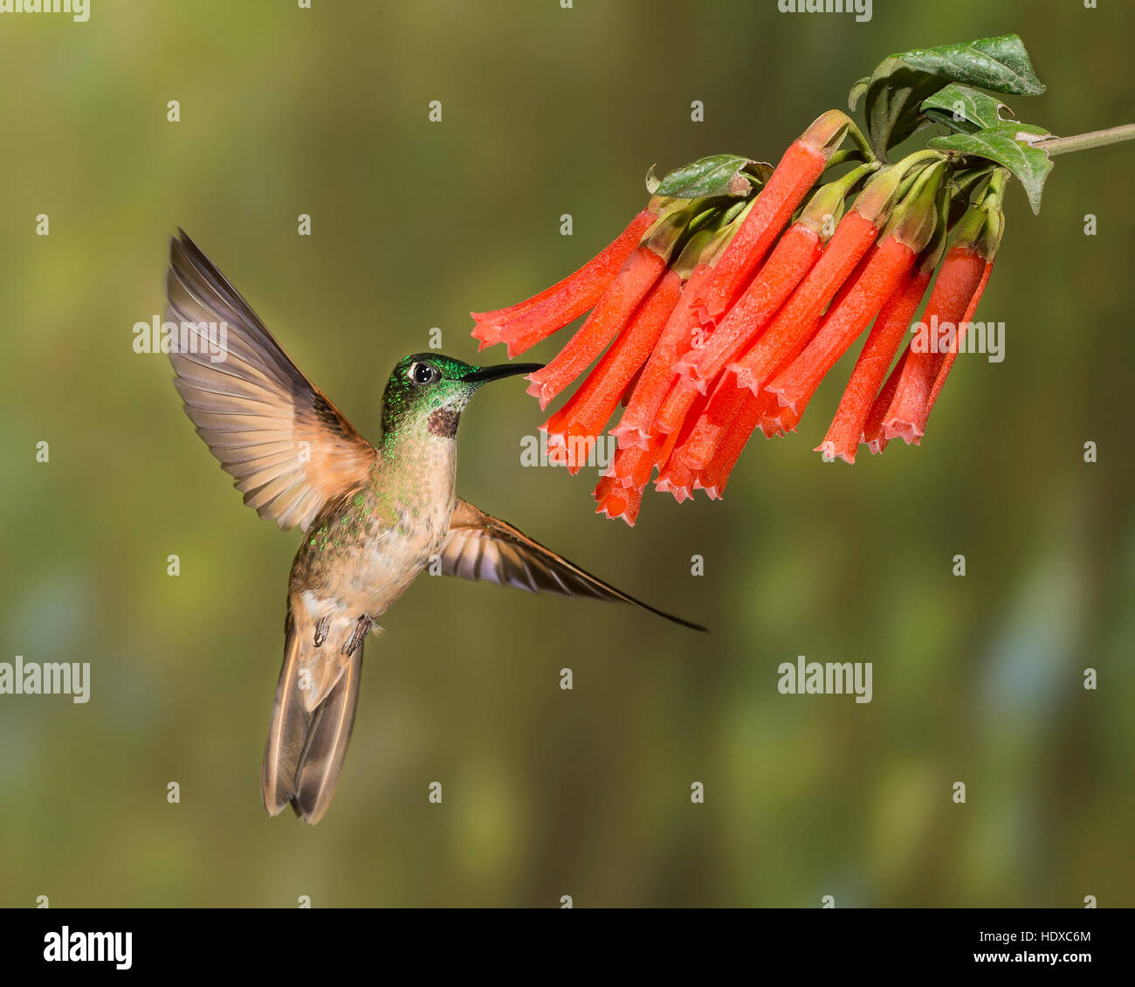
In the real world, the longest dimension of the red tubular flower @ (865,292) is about 56 mm.
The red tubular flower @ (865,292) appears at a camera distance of 331 mm.
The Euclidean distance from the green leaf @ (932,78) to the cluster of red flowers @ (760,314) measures 57 mm.
